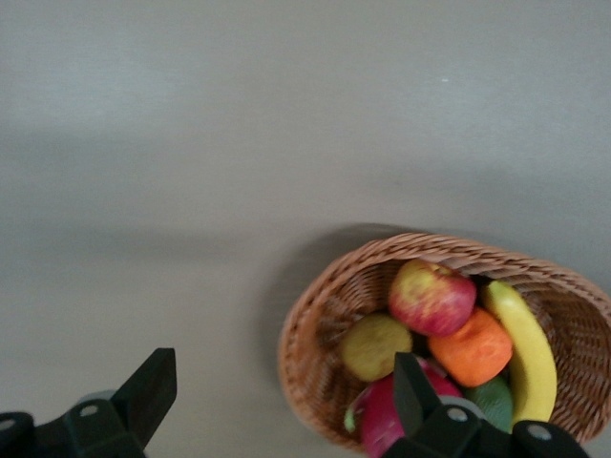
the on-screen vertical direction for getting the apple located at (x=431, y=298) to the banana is down
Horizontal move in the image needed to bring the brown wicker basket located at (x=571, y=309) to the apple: left.
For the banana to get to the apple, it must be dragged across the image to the left.
